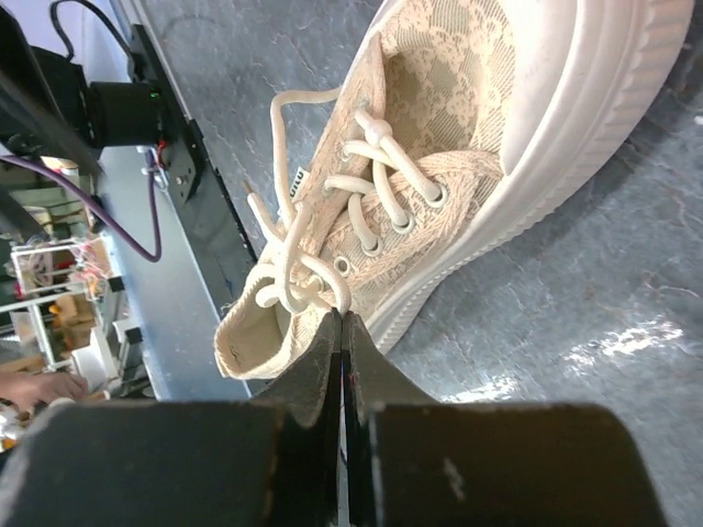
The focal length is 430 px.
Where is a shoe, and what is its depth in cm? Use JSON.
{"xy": [479, 109], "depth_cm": 13.4}
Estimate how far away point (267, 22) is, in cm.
28.6
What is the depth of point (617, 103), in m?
0.119
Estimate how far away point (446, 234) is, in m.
0.152
